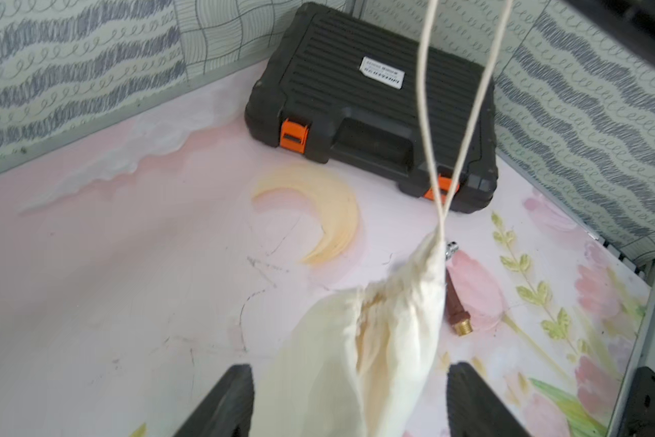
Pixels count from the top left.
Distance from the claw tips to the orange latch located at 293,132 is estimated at 40.6 cm.
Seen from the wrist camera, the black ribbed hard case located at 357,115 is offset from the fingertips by 1.2 cm to the right.
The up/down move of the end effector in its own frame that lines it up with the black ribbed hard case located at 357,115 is 4.7 cm down.
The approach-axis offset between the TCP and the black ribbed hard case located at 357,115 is 42.4 cm.
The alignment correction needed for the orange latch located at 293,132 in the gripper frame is 7.8 cm to the left and 6.0 cm down.
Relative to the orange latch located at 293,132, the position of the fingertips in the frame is lower.
